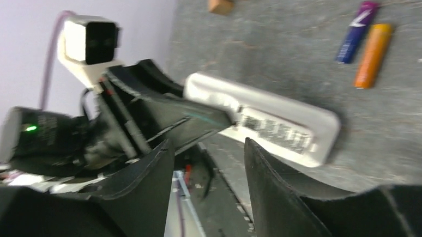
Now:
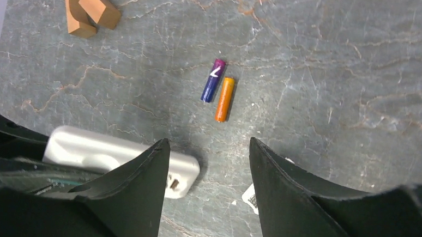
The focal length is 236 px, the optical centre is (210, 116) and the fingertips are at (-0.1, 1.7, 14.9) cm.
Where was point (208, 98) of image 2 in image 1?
[346, 59]
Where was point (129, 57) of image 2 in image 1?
[259, 25]
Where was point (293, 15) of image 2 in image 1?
out of view
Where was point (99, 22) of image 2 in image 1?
out of view
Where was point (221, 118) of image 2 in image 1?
[364, 84]
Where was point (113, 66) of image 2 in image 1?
[244, 38]
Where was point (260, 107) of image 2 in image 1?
out of view
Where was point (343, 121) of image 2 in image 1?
out of view
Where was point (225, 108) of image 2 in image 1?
[372, 70]
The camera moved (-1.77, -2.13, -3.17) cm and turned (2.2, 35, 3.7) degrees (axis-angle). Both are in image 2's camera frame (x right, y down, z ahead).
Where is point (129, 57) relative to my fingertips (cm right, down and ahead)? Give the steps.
Match in image 1: (259, 25)
Lens distortion: small
Without the rotation = (259, 25) rotated by (-2.2, -35, -3.7) degrees = (103, 31)
Disparity in x = 103 - 129 = -26 px
Pixels from centre = 103 - 210 = -107 px
Depth = (focal length * move right - pixels from centre * move ahead) / disparity = (236 * (-1.77) - (-107) * (-3.17)) / (-26) = (-417.72 - 339.19) / (-26) = -756.91 / (-26) = 29.1 cm
Right of the camera = (x - centre x) * depth / focal length = (129 - 210) * 29.1 / 236 = -10.0 cm
Down from the camera = (y - centre y) * depth / focal length = (57 - 116) * 29.1 / 236 = -7.3 cm
Offset = (right, down, depth) - fingertips = (-10.0, -7.3, 29.1) - (-0.1, 1.7, 14.9) = (-9.9, -9.0, 14.2) cm
Between the fingers? no
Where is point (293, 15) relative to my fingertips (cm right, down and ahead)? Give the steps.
Match in image 1: out of view, so can't triangulate
Depth by eye: about 20.4 cm
Right of the camera = (x - centre x) * depth / focal length = (293 - 210) * 20.4 / 236 = 7.2 cm
Down from the camera = (y - centre y) * depth / focal length = (15 - 116) * 20.4 / 236 = -8.7 cm
Offset = (right, down, depth) - fingertips = (7.2, -8.7, 20.4) - (-0.1, 1.7, 14.9) = (7.3, -10.4, 5.5) cm
Between the fingers? no
